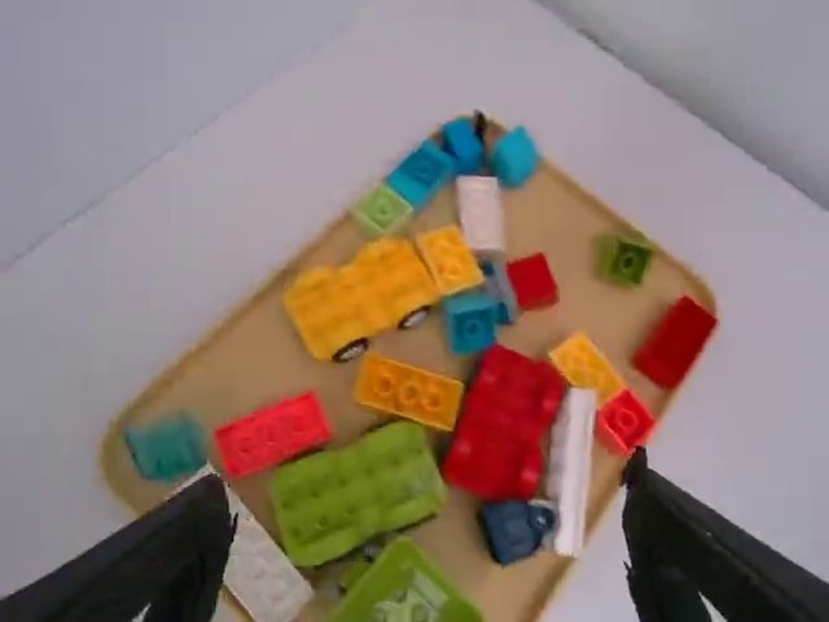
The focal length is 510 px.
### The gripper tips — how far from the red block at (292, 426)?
Distance from the fingertips to the red block at (292, 426): 23.4 cm.

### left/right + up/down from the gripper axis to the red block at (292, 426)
The sideways and vertical offset from the gripper's axis to the red block at (292, 426) is 8.3 cm left and 12.5 cm down.

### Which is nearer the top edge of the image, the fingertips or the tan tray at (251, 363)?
The tan tray at (251, 363) is nearer the top of the image than the fingertips.

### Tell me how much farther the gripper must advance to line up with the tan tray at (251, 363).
In the gripper's forward direction, the gap from the tips to the tan tray at (251, 363) measures 21.7 cm.

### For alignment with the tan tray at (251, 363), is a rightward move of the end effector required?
nope

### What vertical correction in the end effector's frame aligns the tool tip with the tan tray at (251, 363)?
The up/down offset of the tan tray at (251, 363) from the tool axis, in the end effector's frame, is 10.3 cm down.

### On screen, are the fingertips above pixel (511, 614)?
Yep.

